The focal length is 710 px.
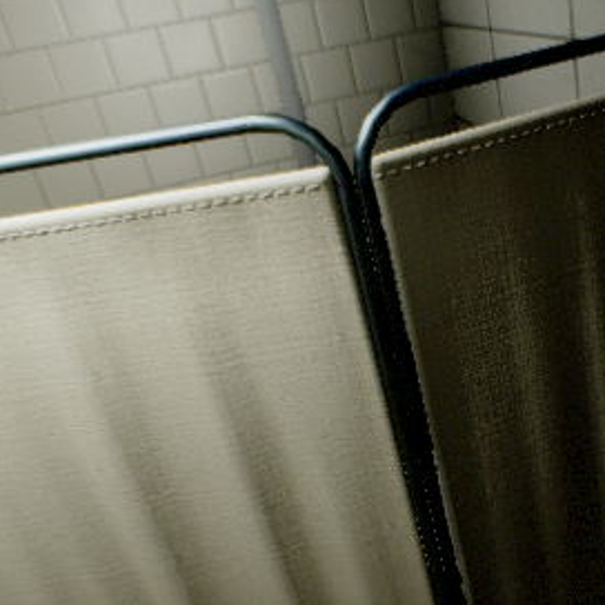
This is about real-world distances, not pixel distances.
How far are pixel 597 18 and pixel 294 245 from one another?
1.52m

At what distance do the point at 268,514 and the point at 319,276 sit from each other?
0.48 meters

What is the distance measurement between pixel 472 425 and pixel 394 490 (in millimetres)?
180

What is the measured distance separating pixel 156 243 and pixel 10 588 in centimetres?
82

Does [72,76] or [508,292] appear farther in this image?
[72,76]

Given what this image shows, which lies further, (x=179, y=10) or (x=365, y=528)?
(x=179, y=10)

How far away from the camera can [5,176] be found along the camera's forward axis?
12.6 ft

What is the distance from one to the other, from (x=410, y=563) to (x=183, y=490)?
1.43ft

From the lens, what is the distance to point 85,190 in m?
3.90

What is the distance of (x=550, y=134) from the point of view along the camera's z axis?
3.55ft

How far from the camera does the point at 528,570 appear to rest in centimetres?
139

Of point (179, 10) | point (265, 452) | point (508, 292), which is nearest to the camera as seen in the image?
point (508, 292)

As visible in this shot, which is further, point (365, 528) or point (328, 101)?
point (328, 101)

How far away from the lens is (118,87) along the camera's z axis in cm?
373

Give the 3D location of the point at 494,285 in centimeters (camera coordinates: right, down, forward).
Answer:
(32, -3, 115)

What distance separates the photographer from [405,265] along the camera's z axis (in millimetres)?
1096

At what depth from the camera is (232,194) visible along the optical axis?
1067 millimetres

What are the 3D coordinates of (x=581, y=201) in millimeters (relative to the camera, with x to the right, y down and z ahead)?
(474, -172, 1138)

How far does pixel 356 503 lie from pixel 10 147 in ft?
10.2

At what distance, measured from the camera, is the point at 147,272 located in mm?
1151

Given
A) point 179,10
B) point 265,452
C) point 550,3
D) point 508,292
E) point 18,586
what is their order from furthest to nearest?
point 179,10 > point 550,3 > point 18,586 > point 265,452 > point 508,292

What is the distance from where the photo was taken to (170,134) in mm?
1044

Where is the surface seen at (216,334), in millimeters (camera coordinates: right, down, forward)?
(-122, 52, 1175)
